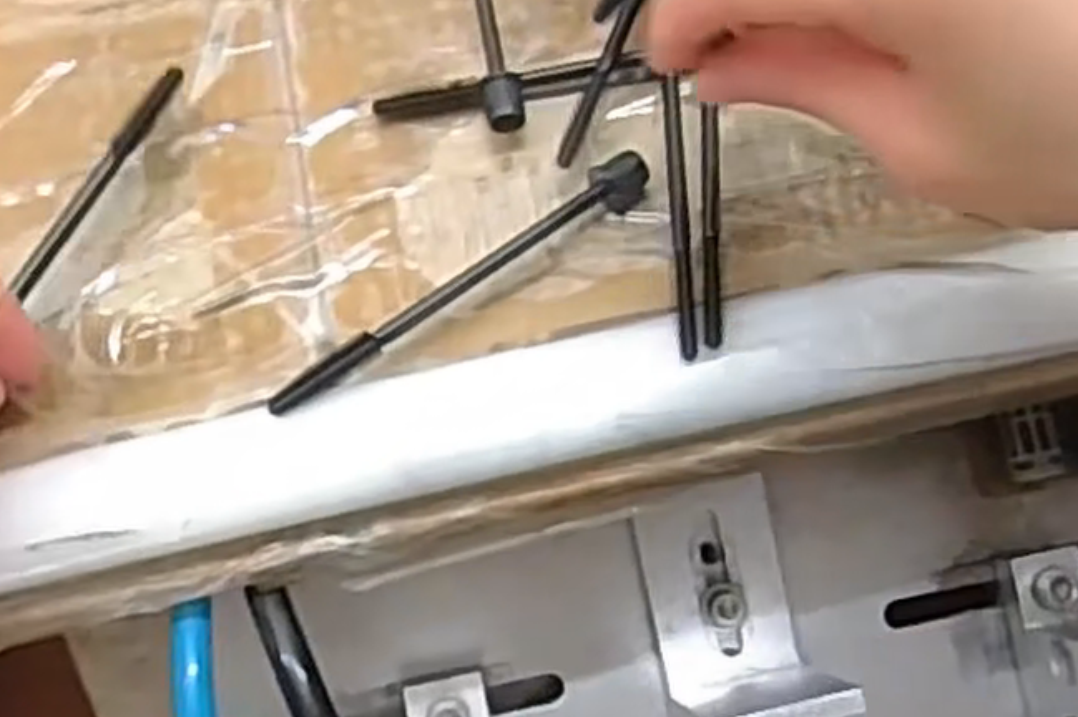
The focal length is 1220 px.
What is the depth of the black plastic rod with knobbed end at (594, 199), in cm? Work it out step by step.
Edge pixels: (269, 397), (650, 170)
Actual span ~ 9.9 cm
Apparent span = sqrt((650 - 269)**2 + (397 - 170)**2) = 443 px
Distance from the camera = focal length * actual span / apparent span = 1220 * 9.9 / 443 = 27.3 cm
